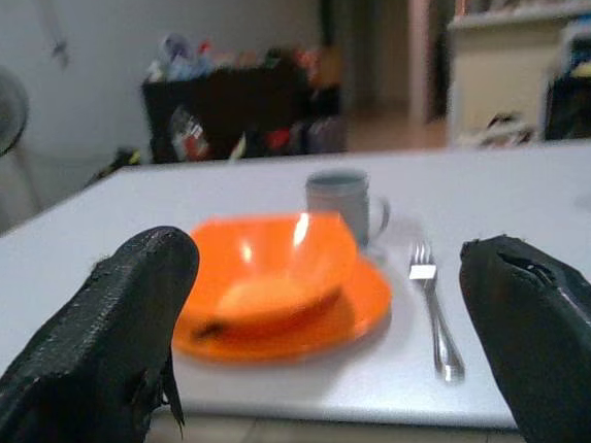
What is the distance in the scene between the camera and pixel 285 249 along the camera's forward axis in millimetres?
460

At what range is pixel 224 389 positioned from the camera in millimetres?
331

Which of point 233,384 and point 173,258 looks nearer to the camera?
point 173,258

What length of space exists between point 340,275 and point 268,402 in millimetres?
121

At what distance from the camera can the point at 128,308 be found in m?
0.067

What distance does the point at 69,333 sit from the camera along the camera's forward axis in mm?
62

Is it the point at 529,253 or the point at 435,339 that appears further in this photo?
the point at 435,339

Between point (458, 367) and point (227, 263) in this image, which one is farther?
point (227, 263)

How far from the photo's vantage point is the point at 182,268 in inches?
3.58

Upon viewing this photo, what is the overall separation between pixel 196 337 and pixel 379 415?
16.3cm

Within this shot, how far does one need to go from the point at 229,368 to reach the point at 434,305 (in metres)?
0.201

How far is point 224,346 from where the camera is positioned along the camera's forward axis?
356 mm

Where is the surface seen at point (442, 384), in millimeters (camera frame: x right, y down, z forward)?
(113, 125, 324)

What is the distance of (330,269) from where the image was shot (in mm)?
411

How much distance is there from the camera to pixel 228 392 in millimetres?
329

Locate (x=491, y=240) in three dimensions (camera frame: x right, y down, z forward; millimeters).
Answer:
(43, 4, 91)

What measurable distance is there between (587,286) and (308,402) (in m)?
0.280

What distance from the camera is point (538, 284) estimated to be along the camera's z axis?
7.3cm

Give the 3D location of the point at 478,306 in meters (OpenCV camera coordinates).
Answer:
(0.039, 0.018, 0.091)

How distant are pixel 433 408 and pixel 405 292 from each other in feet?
0.465

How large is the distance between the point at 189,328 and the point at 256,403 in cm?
9.5

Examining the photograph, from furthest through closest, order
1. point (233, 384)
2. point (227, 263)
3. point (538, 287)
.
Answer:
point (227, 263) → point (233, 384) → point (538, 287)

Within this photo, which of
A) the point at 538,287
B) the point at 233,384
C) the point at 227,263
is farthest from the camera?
the point at 227,263
